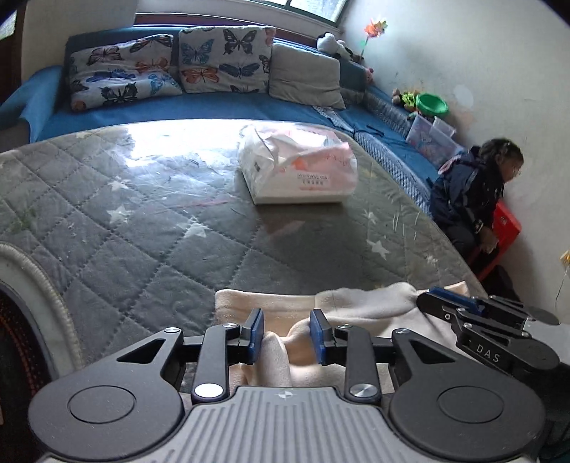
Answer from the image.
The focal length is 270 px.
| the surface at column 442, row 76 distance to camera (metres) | 1.47 |
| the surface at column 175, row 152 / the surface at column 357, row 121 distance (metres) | 1.66 |
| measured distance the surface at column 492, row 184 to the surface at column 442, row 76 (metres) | 1.21 |
